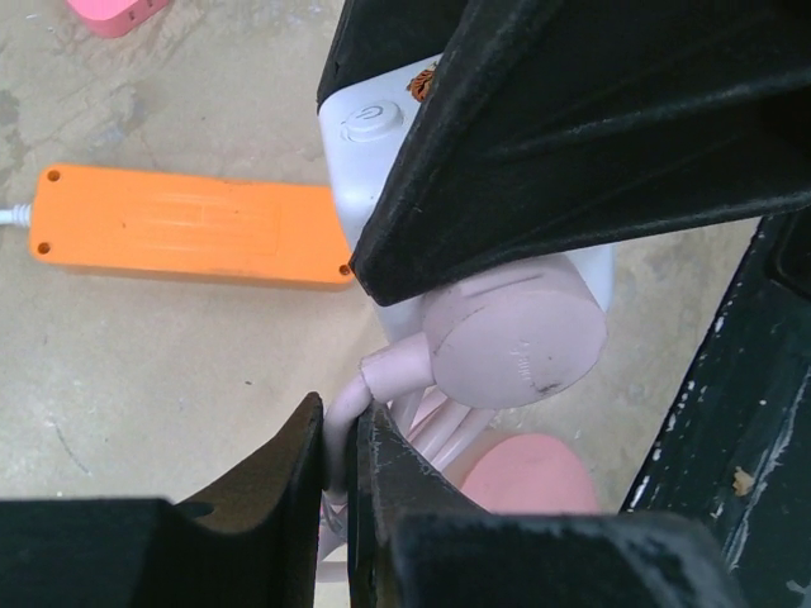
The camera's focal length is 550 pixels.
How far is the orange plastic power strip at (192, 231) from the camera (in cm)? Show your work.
Real span ≈ 4.9 cm
Edges: (189, 274), (197, 176)
Span in pixels = √((197 - 189)² + (274 - 176)²) = 98 px
Distance from the camera = focal length · real span / span in pixels = 550 · 4.9 / 98 = 27.5 cm
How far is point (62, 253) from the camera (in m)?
0.258
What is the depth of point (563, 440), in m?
0.309
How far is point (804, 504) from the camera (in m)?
0.314
